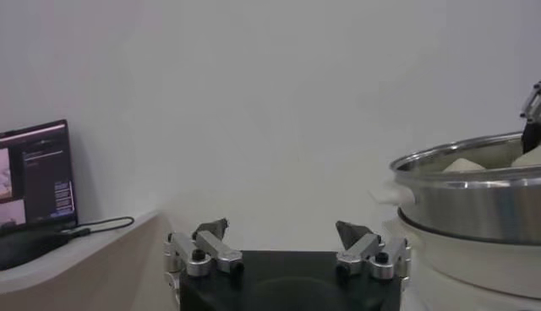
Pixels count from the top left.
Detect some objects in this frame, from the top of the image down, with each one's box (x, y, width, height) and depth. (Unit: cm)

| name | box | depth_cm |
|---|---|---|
| black laptop | [0, 120, 78, 116] | 66.3 |
| metal steamer pot | [391, 133, 150, 113] | 26.1 |
| black cable | [70, 216, 64, 22] | 50.7 |
| black computer mouse | [0, 231, 74, 39] | 41.7 |

